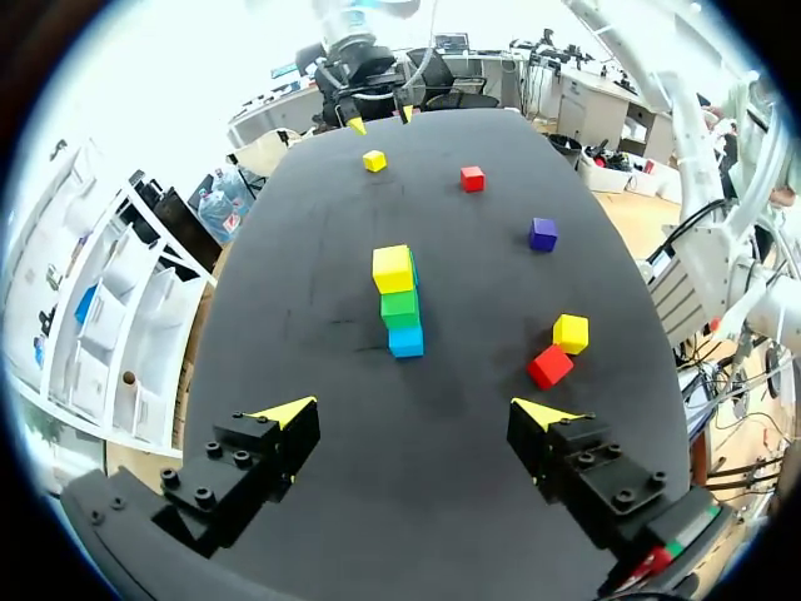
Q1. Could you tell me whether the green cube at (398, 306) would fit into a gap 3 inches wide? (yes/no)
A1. Yes

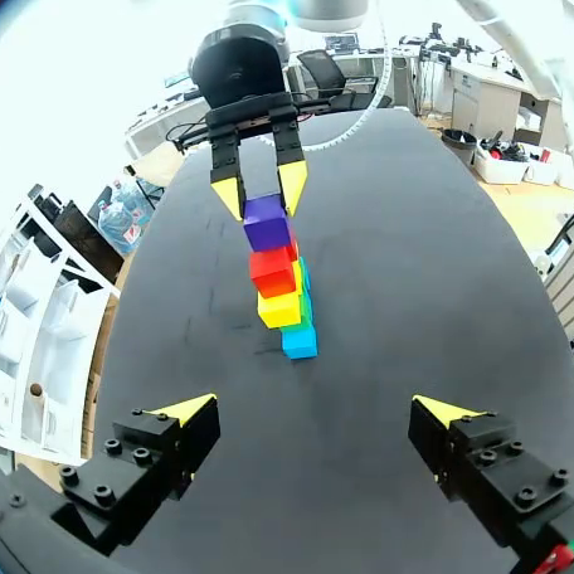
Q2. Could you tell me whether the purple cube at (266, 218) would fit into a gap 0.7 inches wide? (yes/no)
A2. No

